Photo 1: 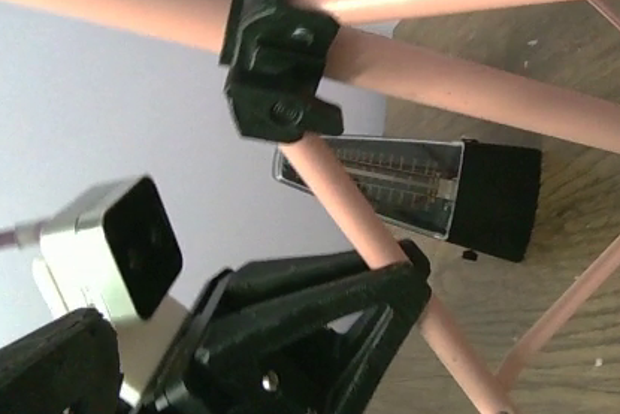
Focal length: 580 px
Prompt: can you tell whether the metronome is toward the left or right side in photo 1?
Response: right

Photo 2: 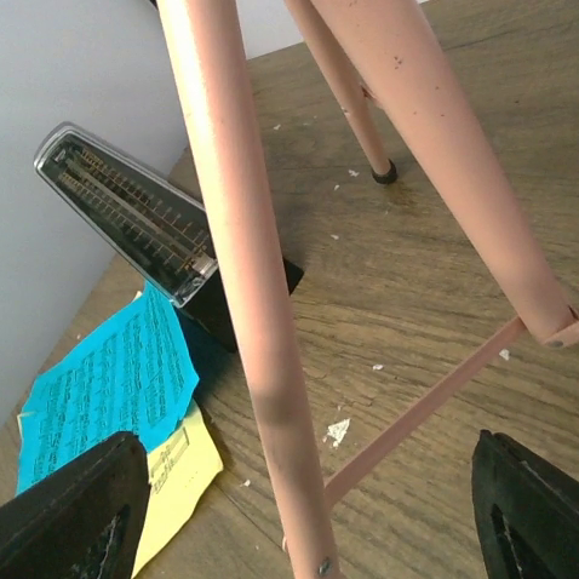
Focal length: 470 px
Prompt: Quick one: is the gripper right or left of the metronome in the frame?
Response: right

